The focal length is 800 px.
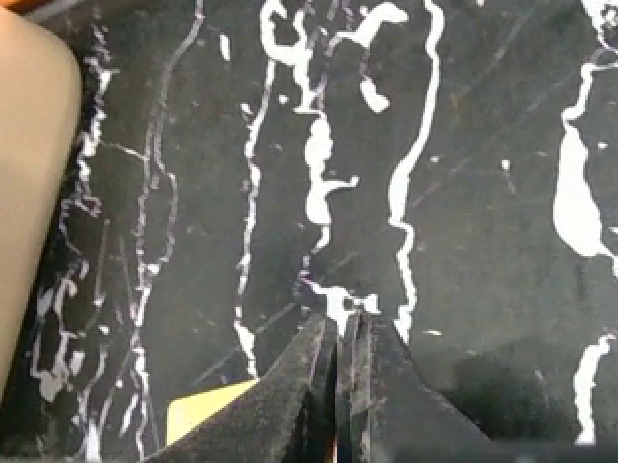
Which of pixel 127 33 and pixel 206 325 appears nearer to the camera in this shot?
pixel 206 325

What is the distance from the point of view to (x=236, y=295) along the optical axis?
0.211 metres

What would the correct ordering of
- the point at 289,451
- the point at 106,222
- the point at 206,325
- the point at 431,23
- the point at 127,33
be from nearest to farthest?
the point at 289,451, the point at 431,23, the point at 206,325, the point at 106,222, the point at 127,33

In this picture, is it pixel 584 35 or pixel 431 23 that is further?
pixel 431 23

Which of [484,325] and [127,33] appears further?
[127,33]

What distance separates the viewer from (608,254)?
0.463ft

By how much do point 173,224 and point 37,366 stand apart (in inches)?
2.96

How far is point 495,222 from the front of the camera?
0.527ft

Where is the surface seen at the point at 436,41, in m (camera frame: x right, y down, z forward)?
(0.030, -0.044, 0.186)

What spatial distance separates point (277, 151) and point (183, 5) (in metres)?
0.083

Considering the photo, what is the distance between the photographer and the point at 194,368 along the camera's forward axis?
0.706 ft

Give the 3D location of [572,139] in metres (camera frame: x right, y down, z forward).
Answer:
(0.052, -0.018, 0.153)

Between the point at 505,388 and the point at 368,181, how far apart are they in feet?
0.203

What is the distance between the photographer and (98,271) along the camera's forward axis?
10.30 inches

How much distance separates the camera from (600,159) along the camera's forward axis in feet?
0.484

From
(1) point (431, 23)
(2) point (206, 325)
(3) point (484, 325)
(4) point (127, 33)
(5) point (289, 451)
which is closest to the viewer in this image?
(5) point (289, 451)

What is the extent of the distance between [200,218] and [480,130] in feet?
0.305

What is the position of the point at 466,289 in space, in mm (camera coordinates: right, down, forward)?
(32, 12, 161)

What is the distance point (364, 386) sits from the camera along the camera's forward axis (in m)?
0.104

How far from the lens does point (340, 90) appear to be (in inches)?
8.05

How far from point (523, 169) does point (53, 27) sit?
0.237 metres

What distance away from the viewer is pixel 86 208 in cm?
27.8

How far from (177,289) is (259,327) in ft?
0.124
